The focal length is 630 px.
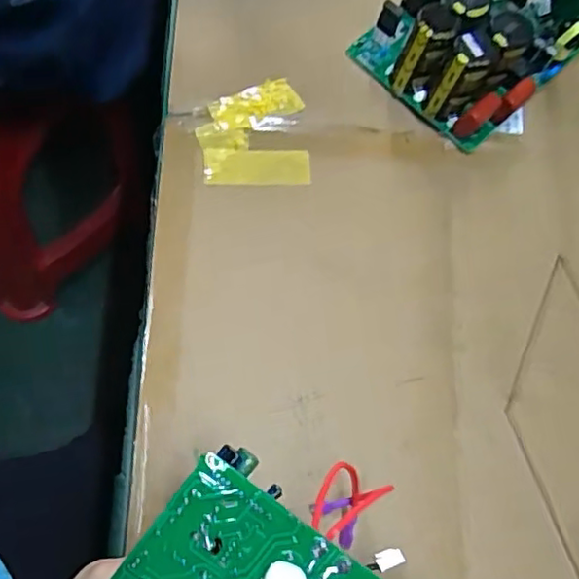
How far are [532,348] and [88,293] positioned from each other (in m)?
0.838

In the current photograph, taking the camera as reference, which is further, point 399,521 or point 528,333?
point 528,333

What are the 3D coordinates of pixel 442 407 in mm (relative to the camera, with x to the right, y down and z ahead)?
(95, 78, 421)

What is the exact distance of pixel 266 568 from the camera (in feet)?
0.826

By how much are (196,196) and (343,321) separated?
13.5 centimetres

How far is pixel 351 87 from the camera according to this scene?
530mm

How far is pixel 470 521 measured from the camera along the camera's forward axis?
1.284 ft

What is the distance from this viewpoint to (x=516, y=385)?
43.9 cm

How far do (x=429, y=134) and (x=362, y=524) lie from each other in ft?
0.973

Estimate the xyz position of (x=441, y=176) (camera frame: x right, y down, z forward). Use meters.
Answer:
(0.102, -0.074, 0.501)

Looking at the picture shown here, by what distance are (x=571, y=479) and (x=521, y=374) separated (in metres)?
0.073

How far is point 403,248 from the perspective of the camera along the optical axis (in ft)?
1.519

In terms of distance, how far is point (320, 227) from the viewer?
46.0cm

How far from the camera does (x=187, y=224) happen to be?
0.446 metres

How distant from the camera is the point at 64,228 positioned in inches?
38.63

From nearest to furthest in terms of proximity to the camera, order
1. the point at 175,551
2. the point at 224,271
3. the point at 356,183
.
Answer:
the point at 175,551 < the point at 224,271 < the point at 356,183

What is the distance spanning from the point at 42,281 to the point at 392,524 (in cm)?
85.7

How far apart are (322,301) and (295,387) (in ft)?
0.213

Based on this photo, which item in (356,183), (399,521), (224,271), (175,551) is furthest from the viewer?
(356,183)

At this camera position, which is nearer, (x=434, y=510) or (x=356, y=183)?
(x=434, y=510)

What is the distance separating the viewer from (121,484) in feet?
1.201

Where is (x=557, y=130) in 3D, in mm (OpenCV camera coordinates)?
(192, -110, 554)

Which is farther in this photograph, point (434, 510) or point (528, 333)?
point (528, 333)
